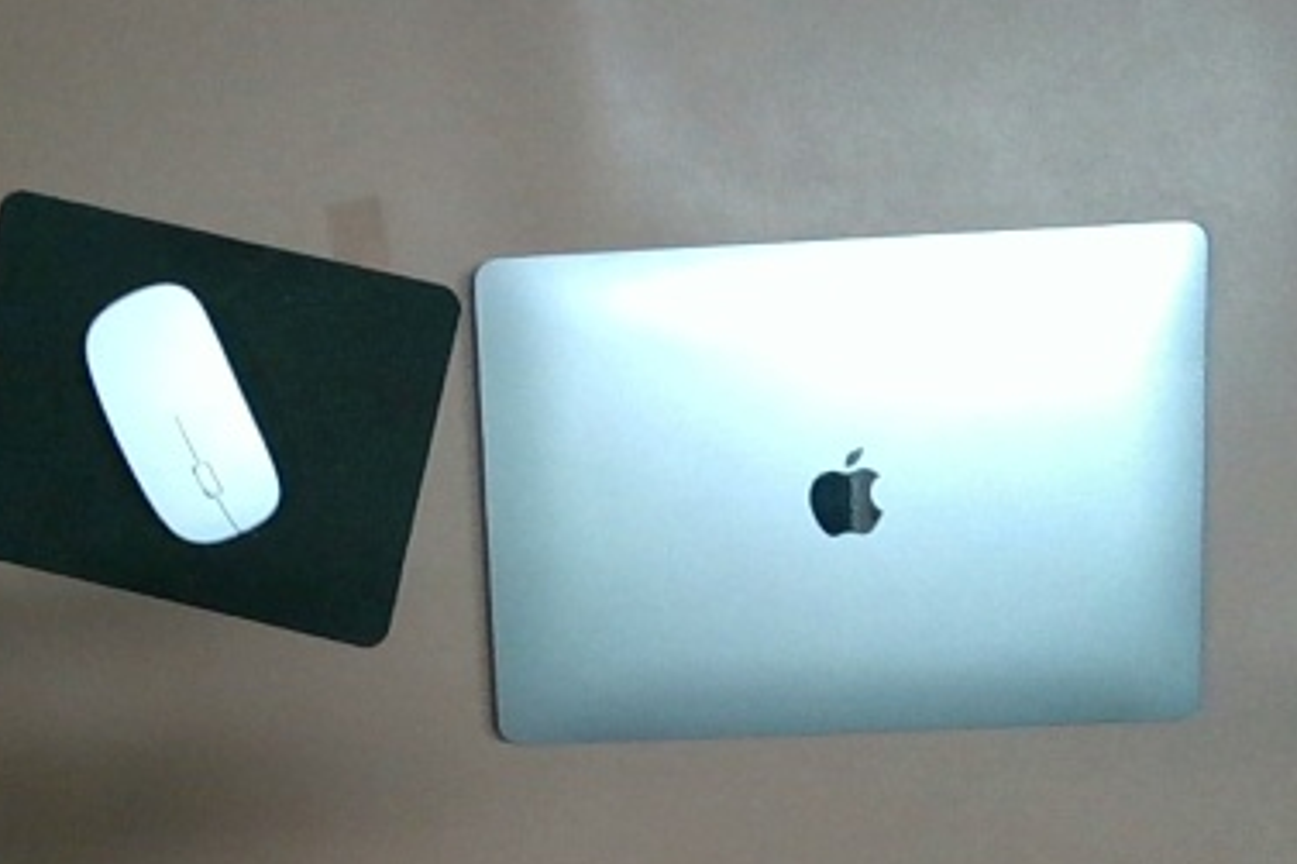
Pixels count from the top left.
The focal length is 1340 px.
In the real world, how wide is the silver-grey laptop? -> About 210 mm across.
